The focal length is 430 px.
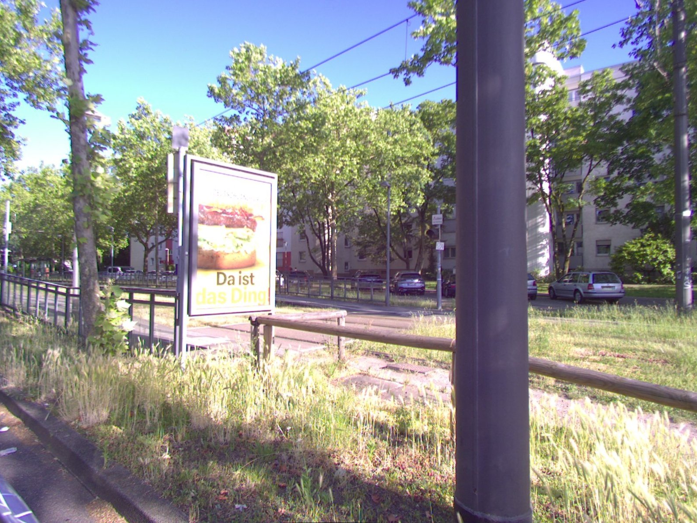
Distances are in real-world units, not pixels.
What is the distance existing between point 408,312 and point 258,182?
31.9 ft

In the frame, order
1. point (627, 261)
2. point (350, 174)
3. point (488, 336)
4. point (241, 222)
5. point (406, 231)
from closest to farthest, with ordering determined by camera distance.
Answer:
point (241, 222)
point (488, 336)
point (350, 174)
point (627, 261)
point (406, 231)

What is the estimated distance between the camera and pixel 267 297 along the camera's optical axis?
241 inches

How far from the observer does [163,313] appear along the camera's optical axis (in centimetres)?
1394

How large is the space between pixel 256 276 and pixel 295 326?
504 cm

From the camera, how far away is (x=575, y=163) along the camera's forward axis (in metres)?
28.2

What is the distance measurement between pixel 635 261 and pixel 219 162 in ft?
117

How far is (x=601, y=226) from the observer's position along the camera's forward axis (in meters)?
38.8

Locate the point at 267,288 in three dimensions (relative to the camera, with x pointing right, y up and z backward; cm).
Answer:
(-116, -37, -614)

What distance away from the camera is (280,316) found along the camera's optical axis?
509 cm

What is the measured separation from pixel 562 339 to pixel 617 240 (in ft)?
115

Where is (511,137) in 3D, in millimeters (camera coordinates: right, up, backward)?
(722, 535, -1965)

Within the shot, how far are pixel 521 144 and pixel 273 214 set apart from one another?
471 cm

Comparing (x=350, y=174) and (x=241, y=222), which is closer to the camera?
(x=241, y=222)

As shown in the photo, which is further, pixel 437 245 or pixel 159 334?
pixel 437 245

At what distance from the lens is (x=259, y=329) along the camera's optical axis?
10110mm

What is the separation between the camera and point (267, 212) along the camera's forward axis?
20.3ft

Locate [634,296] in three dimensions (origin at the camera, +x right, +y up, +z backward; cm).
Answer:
(1506, -179, -2357)

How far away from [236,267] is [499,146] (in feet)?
14.5

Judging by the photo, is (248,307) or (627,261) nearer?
(248,307)

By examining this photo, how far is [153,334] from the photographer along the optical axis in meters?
8.89

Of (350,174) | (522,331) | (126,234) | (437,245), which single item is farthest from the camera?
(126,234)

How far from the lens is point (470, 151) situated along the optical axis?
2123 mm
